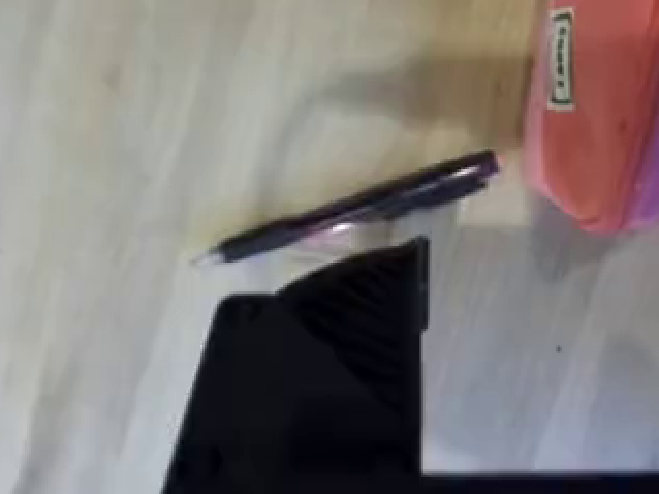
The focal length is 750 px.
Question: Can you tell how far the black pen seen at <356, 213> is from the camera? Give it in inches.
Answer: 13.0

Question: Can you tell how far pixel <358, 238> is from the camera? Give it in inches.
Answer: 13.2

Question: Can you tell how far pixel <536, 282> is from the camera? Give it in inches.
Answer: 12.6

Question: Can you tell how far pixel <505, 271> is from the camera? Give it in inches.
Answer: 12.7

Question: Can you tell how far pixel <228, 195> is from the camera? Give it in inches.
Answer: 13.8

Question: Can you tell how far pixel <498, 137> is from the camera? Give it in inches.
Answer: 12.5

